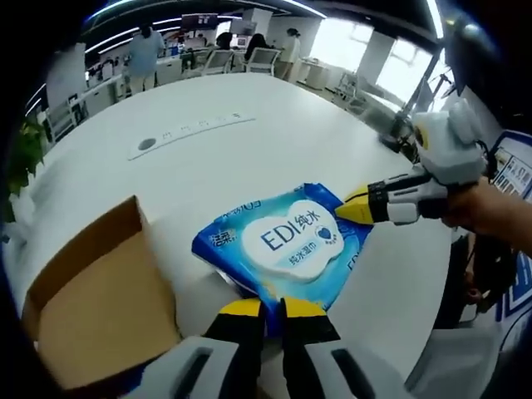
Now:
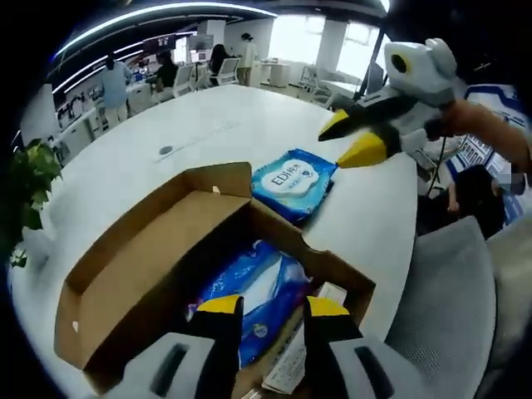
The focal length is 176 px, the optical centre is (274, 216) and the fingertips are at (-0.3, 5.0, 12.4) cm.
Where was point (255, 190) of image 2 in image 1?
[222, 250]
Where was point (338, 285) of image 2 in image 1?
out of view
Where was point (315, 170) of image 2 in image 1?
[339, 230]
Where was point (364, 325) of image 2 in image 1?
out of view
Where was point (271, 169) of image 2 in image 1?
[268, 210]
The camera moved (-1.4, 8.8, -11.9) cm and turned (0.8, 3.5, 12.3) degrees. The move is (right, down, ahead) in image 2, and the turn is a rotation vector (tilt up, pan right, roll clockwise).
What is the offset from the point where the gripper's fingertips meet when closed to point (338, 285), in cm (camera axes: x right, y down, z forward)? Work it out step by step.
Match in image 1: out of view, so can't triangulate
Depth: about 16.2 cm
Right of the camera: about 6.6 cm
Down from the camera: about 7.1 cm
Offset = (right, down, depth) - fingertips = (6.6, 7.1, 16.2) - (-0.3, 5.0, 12.4) = (6.9, 2.1, 3.8) cm
Between the fingers? no
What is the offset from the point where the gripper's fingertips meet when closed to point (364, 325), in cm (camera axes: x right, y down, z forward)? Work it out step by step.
Match in image 1: out of view, so can't triangulate
Depth: about 18.4 cm
Right of the camera: about 12.4 cm
Down from the camera: about 15.1 cm
Offset = (right, down, depth) - fingertips = (12.4, 15.1, 18.4) - (-0.3, 5.0, 12.4) = (12.7, 10.1, 6.0) cm
Between the fingers? no
